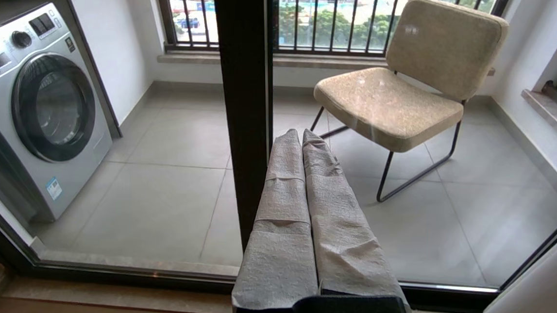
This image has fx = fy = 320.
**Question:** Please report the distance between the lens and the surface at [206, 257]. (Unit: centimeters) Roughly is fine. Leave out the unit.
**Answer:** 132

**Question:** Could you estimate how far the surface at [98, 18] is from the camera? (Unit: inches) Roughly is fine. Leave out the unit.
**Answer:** 64

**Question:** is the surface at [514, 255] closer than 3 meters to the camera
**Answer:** yes

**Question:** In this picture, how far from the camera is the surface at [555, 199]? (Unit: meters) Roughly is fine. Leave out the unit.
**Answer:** 1.51

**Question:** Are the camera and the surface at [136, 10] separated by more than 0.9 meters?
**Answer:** yes

